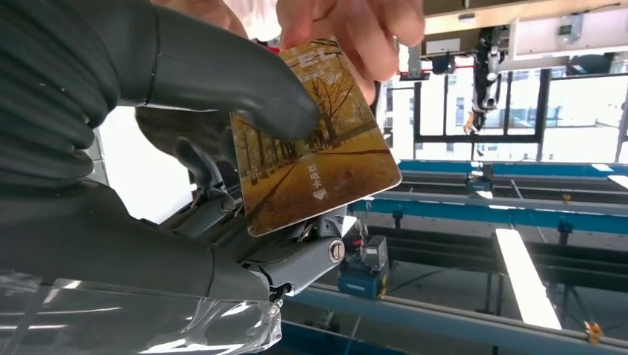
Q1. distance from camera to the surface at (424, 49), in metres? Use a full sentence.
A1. The photo places the surface at (424, 49) at a depth of 4.44 m.

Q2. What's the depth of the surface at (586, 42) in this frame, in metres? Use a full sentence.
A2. The distance between the lens and the surface at (586, 42) is 2.24 m.

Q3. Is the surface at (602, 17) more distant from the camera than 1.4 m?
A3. Yes

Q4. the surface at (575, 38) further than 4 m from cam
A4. No

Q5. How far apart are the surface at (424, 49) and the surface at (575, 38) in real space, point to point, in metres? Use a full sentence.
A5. The surface at (424, 49) and the surface at (575, 38) sit about 2.35 m from each other.

